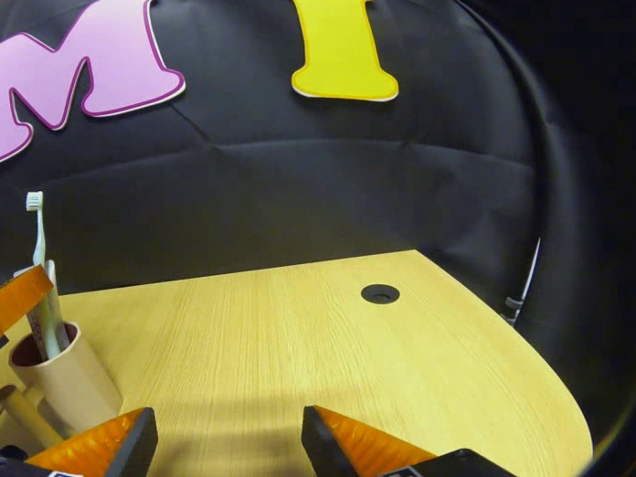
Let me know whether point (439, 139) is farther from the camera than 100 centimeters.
no
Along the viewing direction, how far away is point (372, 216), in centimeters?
48.6 centimeters
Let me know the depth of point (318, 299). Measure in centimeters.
39.2 centimeters
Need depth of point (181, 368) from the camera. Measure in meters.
0.253 meters
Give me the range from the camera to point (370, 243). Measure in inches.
20.2 inches
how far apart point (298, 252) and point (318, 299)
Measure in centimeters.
12.6 centimeters
